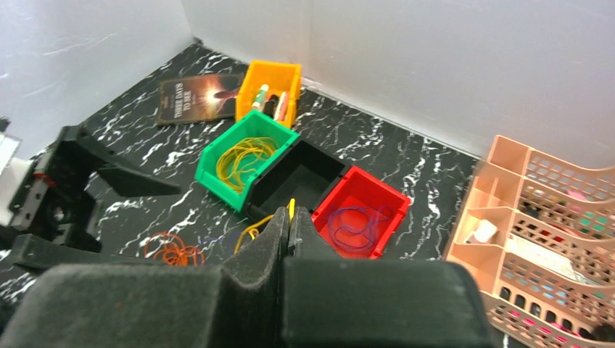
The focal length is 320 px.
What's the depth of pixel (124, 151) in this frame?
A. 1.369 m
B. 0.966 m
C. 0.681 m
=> C.
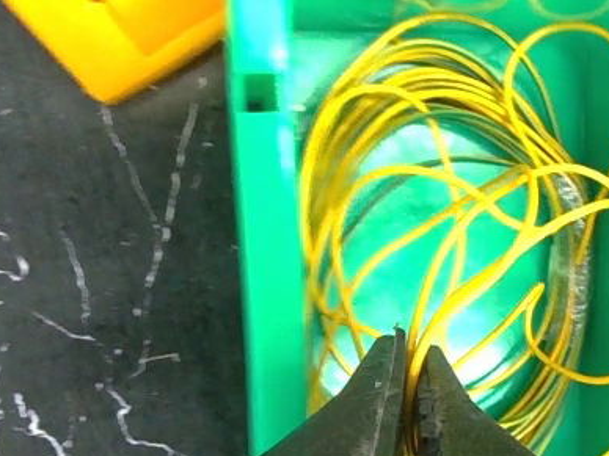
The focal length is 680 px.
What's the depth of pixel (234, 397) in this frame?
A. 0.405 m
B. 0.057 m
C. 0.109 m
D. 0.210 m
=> D.
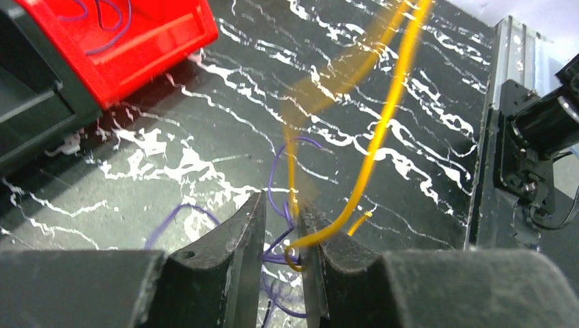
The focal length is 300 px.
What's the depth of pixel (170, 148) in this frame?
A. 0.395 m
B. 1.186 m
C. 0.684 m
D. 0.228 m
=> D.
